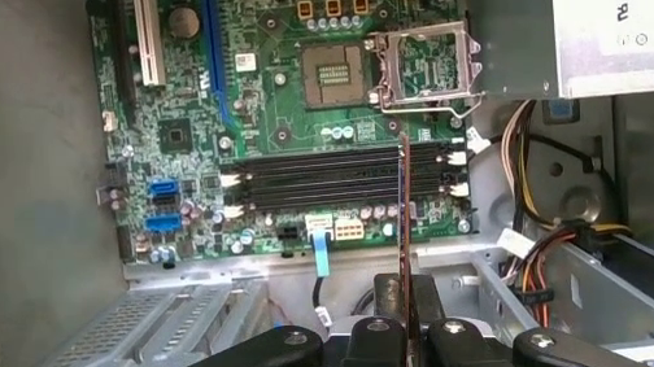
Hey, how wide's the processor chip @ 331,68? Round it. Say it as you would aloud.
four centimetres
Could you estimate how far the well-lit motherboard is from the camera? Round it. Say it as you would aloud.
thirty-five centimetres
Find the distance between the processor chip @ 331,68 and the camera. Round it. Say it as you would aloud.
thirty-four centimetres
